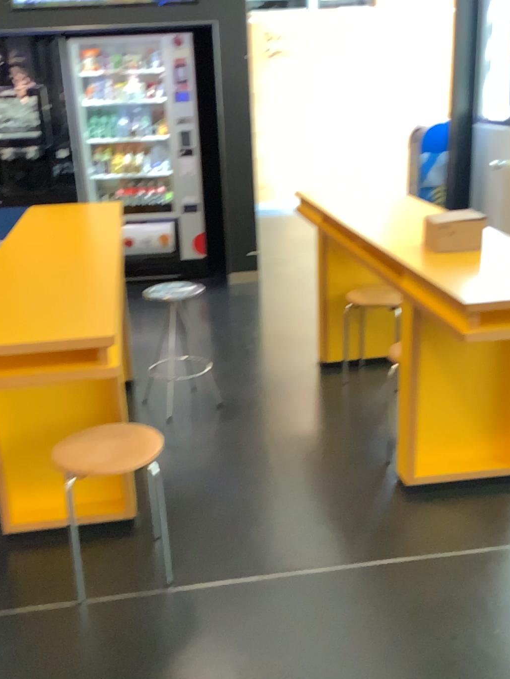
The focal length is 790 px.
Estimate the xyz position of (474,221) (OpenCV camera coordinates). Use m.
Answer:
(0.79, -0.43, 2.88)

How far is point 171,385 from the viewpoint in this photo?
163 inches

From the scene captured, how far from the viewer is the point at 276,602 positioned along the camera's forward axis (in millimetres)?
2424

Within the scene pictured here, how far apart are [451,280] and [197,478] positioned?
51.5 inches

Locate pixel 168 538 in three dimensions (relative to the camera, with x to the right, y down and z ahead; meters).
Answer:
(-0.31, 0.71, 2.78)

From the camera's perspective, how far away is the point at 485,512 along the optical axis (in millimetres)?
2878

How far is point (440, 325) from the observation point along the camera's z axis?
2898mm

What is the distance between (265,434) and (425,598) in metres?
1.31

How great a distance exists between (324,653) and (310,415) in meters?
1.65

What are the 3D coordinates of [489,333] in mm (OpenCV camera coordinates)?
(696, -18, 2351)

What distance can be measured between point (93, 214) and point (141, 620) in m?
2.15

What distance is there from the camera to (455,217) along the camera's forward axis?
9.66ft

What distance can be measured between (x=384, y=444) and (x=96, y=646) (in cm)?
163

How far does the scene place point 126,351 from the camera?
4.56 meters

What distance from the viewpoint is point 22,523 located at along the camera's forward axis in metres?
2.81

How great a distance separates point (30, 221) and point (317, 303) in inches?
59.3

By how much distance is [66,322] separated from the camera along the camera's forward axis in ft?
7.53

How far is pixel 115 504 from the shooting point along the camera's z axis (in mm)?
2842
